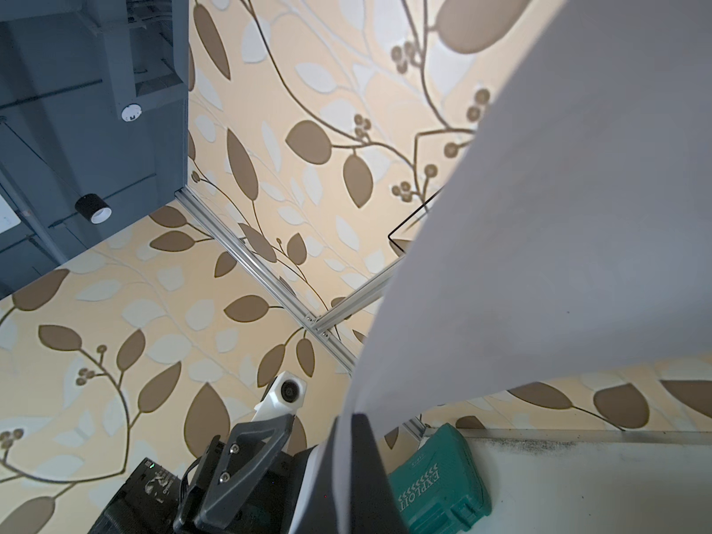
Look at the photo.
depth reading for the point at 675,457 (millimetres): 412
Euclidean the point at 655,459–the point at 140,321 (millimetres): 1015
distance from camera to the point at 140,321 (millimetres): 742
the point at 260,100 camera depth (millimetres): 524
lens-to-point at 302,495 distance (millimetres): 227
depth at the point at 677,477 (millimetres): 398
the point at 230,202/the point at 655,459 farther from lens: point at 230,202
